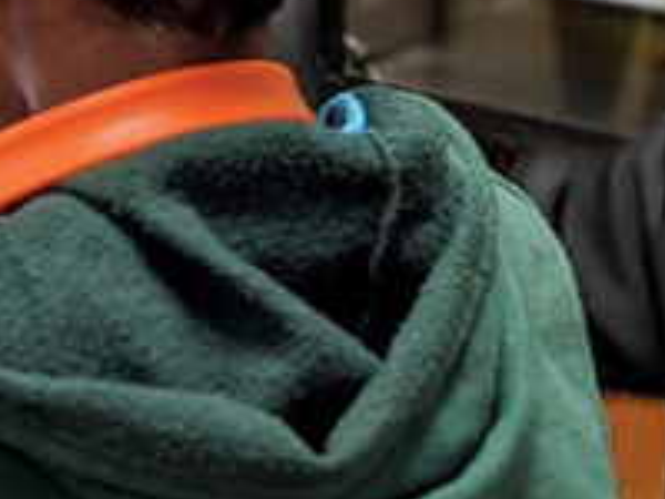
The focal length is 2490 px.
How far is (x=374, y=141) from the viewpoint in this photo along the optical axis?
3.01 feet

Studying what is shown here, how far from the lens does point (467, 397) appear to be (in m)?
0.91

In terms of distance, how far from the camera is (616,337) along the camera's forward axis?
146cm

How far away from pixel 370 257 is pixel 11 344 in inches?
5.6

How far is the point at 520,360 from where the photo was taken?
0.94 meters

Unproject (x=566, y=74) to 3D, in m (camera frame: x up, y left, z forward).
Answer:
(0.15, -0.20, 2.17)

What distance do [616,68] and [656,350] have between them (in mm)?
739

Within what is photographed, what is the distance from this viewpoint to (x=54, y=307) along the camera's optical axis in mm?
857

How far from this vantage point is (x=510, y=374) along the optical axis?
93cm

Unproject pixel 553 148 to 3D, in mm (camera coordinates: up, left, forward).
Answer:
(74, -161, 1815)

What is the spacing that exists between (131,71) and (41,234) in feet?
0.35

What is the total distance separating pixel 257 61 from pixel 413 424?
0.16m

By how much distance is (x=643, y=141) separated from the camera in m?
1.51

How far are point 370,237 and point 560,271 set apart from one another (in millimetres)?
153

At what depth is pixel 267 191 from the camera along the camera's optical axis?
0.90m

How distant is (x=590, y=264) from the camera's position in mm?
1472

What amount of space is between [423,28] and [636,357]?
2.57 ft

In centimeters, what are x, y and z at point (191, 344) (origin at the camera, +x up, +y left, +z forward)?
(-3, 5, 86)
